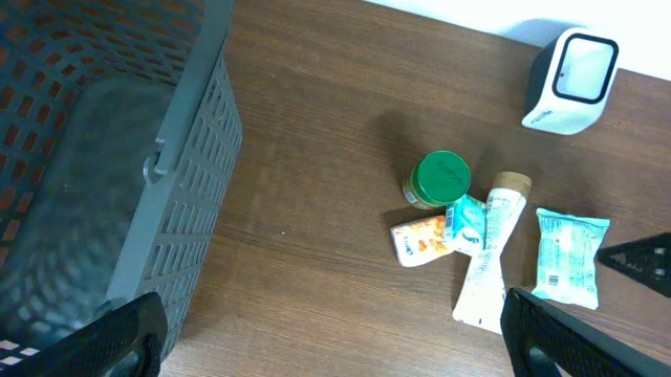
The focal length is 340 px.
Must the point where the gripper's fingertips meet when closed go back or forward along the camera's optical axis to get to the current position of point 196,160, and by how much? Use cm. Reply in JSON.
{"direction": "forward", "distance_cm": 19.5}

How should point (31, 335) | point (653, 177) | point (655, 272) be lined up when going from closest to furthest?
point (655, 272) < point (31, 335) < point (653, 177)

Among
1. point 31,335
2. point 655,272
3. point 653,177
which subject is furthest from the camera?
point 653,177

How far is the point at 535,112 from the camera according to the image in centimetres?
48.8

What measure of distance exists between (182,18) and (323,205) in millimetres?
282

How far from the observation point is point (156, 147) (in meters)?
0.213

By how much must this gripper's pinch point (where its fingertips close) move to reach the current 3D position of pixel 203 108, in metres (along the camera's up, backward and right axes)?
(0.100, -0.180, -0.107)

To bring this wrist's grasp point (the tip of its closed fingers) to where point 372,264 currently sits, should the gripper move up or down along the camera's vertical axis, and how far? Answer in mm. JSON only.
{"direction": "down", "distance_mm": 72}

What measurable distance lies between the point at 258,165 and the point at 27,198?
11.42 inches

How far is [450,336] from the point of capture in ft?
1.537

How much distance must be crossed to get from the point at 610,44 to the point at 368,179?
374 millimetres

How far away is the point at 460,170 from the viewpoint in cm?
42.3

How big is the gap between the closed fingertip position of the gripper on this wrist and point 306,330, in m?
0.401

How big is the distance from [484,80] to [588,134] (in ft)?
0.599

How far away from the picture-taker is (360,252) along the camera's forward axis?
1.583ft

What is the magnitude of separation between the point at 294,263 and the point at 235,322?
0.110 metres

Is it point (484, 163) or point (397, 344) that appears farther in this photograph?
point (484, 163)

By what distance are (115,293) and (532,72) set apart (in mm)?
601

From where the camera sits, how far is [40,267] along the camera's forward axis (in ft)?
1.410

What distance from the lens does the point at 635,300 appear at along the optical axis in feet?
1.600

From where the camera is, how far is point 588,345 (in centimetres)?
6.5

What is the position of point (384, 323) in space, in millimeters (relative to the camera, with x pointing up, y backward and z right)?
(-184, -468, 64)

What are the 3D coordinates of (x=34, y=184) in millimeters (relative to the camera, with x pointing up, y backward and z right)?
(6, -431, -389)

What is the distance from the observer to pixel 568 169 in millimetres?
517

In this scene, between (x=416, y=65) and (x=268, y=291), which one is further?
(x=416, y=65)

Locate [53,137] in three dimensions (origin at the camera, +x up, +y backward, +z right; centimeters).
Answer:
(6.9, -44.4, -37.4)
